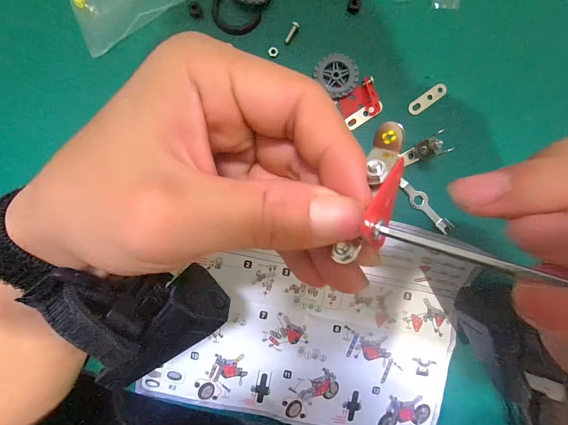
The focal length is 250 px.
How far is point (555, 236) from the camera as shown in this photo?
0.06 m

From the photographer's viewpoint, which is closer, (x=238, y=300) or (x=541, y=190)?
(x=541, y=190)

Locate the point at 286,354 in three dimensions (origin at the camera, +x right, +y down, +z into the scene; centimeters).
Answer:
(0.2, 10.8, 19.3)

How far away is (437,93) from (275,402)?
26.7 centimetres

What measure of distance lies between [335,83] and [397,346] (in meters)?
0.21

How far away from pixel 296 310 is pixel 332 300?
0.03 m

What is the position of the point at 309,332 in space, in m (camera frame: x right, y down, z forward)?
(0.019, 0.092, 0.194)

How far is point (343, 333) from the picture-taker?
195 millimetres

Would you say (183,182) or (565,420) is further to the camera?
(565,420)

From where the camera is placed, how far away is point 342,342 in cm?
19.5

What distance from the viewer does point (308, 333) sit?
19.4cm

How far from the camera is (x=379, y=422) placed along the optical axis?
0.638ft

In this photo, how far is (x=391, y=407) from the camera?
195mm

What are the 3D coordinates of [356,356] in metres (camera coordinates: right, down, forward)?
(0.055, 0.111, 0.195)

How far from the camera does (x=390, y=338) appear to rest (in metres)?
0.19

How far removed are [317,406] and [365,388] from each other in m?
0.04

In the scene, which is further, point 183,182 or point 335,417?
point 335,417

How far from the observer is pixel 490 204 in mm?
73

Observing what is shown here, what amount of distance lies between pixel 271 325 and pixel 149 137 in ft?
0.54

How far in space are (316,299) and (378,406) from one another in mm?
95

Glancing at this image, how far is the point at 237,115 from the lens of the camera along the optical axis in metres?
0.09
